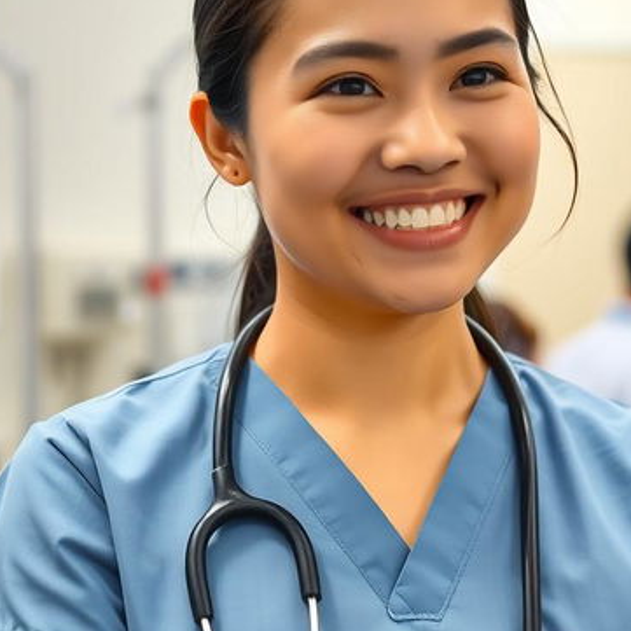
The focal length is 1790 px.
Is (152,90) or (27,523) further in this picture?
(152,90)

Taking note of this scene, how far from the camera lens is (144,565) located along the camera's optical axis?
115 cm

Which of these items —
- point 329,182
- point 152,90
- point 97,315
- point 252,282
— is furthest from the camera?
point 97,315

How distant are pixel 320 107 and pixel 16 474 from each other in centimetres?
31

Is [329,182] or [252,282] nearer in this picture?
[329,182]

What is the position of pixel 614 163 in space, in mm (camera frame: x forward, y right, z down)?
(5217, 879, -447)

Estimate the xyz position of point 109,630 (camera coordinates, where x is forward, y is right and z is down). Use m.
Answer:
(1.15, -0.13, 0.20)

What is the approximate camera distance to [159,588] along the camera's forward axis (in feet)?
3.77

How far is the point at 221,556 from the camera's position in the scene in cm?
115

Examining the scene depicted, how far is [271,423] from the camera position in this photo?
1234 millimetres

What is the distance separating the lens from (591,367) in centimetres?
335

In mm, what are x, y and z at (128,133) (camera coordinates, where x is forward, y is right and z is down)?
(4718, -490, -477)

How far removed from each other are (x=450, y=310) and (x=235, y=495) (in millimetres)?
210

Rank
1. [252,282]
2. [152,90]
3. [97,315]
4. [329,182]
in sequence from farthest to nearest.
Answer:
[97,315] > [152,90] > [252,282] > [329,182]

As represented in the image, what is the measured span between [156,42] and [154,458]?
3.64 metres

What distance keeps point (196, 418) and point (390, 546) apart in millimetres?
164

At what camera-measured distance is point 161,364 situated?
385 cm

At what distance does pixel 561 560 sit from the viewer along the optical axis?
1.18m

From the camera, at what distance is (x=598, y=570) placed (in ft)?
3.86

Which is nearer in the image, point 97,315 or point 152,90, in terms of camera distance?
point 152,90

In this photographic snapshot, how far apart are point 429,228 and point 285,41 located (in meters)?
0.15

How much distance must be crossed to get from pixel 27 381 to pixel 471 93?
253 cm

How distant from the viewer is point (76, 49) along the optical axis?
183 inches
